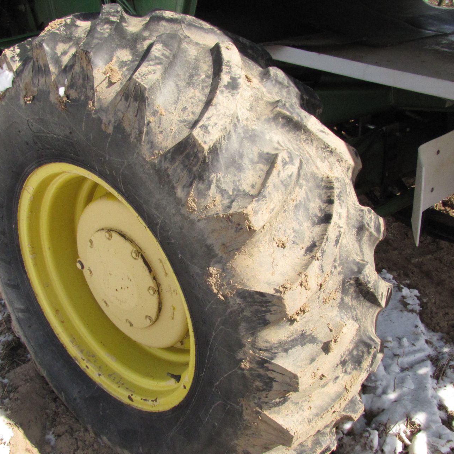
> Decide: the yellow wheel center disc or the wheel hub at pixel (128, 274), larger in actual size. Reply in plain English.
Taking the yellow wheel center disc and the wheel hub at pixel (128, 274) at their real sizes, the bigger is the yellow wheel center disc.
> Range to the wheel hub at pixel (128, 274)? In feet, please. Reply in plain English.
Measured from the camera, the wheel hub at pixel (128, 274) is 6.2 feet away.
